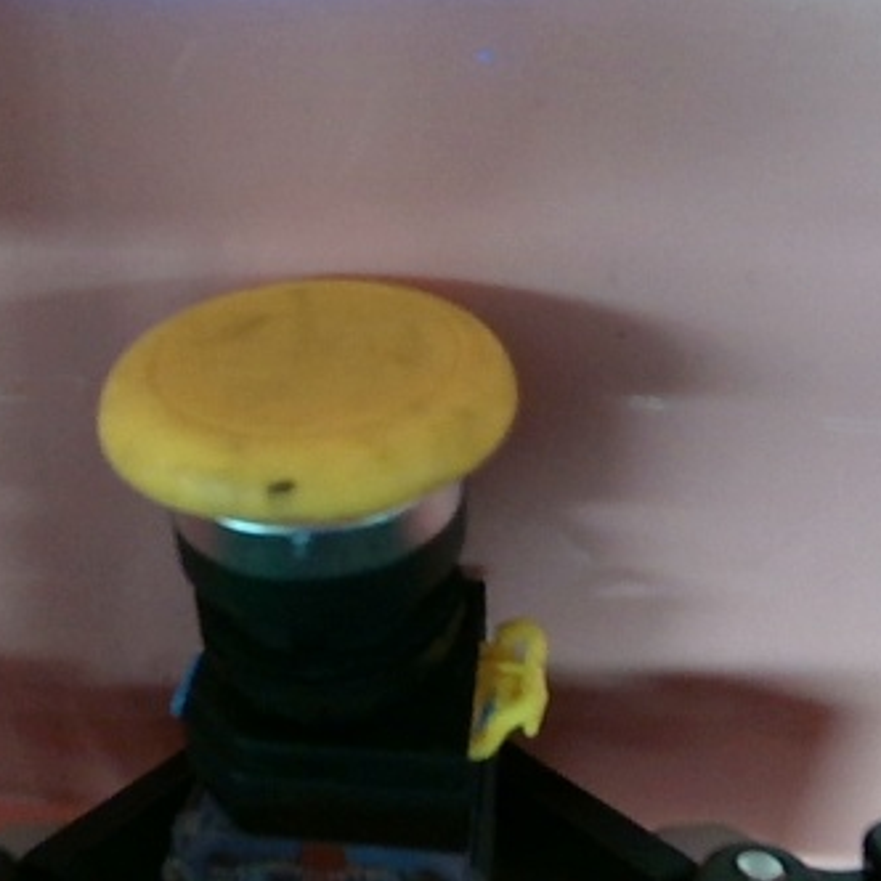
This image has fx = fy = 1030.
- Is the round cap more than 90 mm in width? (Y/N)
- N
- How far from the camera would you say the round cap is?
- 94 mm
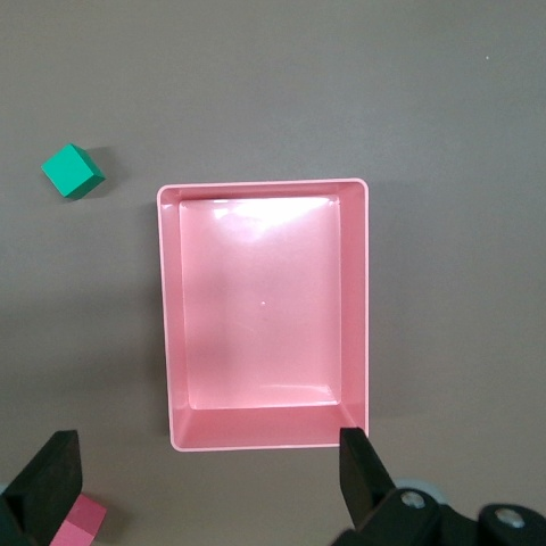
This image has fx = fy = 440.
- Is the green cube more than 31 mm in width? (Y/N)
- Y
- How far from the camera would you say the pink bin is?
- 605 mm
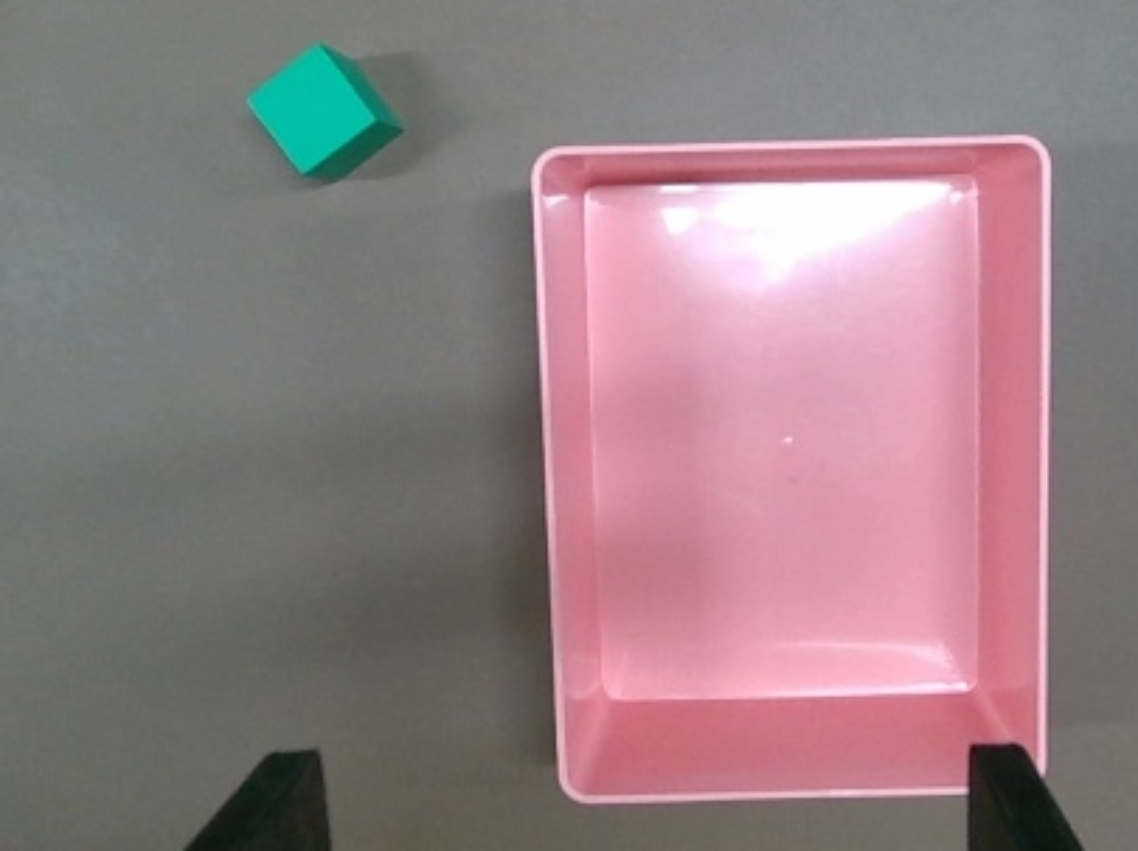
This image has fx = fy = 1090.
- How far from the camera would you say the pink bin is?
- 608 mm
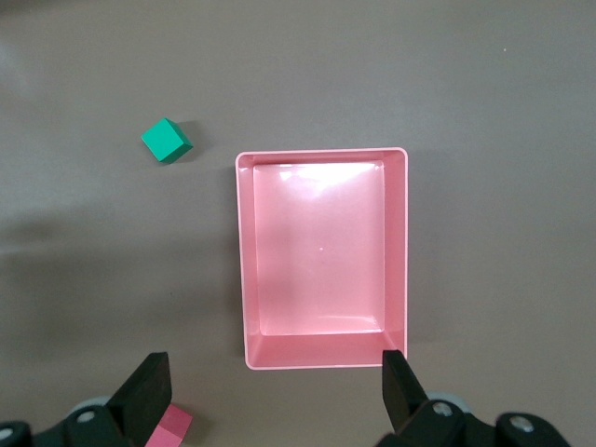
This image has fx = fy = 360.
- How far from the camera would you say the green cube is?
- 551 mm
